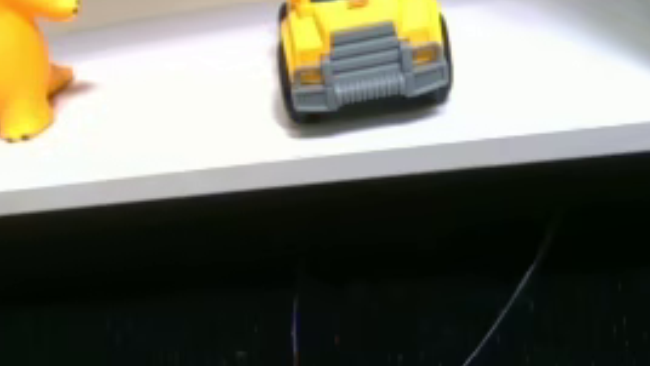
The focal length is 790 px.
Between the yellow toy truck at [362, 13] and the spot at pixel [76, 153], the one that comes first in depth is the yellow toy truck at [362, 13].
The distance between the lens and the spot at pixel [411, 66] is 28.9cm.
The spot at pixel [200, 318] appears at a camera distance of 36.8cm.
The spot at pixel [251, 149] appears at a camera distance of 31.0cm.
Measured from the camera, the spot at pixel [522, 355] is 31.7cm away.
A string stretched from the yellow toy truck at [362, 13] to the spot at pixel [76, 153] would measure 13.6cm.
